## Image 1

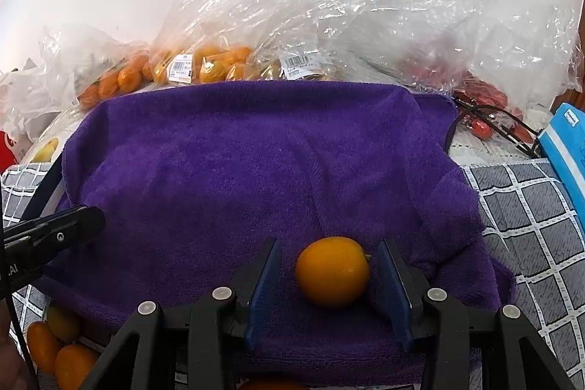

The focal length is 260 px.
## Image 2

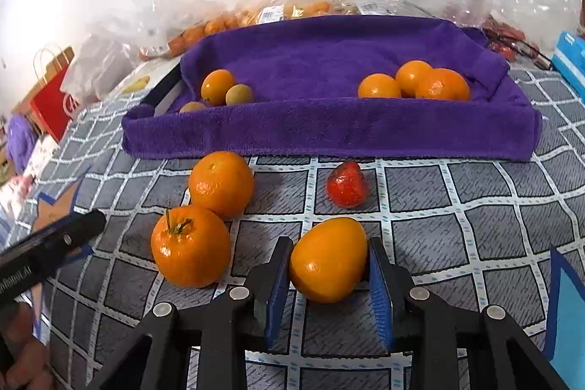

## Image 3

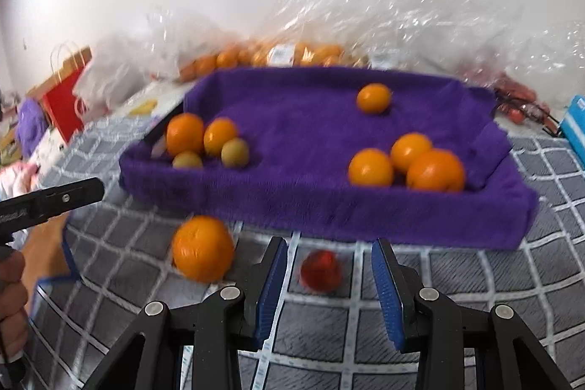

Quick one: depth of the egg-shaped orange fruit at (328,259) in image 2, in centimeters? 9.8cm
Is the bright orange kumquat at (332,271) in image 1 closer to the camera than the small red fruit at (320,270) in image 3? Yep
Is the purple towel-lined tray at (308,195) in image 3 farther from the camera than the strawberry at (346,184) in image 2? Yep
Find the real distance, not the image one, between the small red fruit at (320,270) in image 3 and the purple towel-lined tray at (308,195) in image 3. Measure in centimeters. 4.5cm
